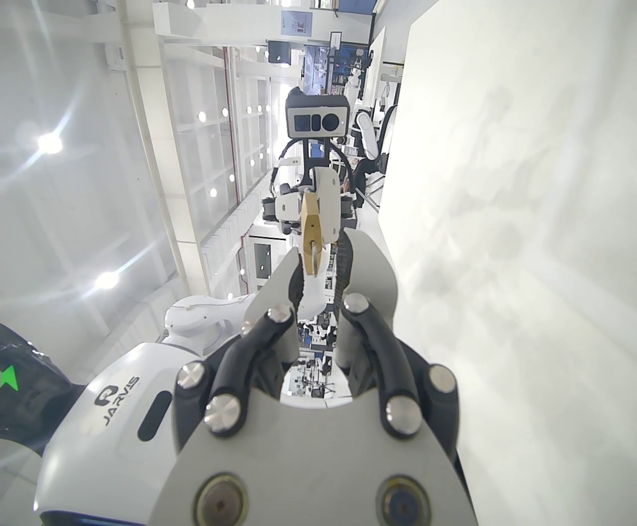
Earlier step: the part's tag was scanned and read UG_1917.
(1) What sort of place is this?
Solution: a large, bright indoor workspace
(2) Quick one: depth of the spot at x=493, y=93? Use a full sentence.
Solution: From the lens, the spot at x=493, y=93 is about 290 millimeters away.
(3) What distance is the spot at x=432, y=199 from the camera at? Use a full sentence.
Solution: The distance between the lens and the spot at x=432, y=199 is 462 millimeters.
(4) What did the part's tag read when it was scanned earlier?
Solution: The part's tag read UG_1917.
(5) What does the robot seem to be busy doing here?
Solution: handling a small gold-coloured object
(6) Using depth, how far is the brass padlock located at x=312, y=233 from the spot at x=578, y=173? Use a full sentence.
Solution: The spot at x=578, y=173 lies at a distance from the brass padlock located at x=312, y=233 of about 226 millimeters.
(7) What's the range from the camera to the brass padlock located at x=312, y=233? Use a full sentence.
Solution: The brass padlock located at x=312, y=233 is at a depth of 153 millimeters.
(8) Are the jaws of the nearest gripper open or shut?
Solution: The nearest gripper's jaws are open, with a gap between them.
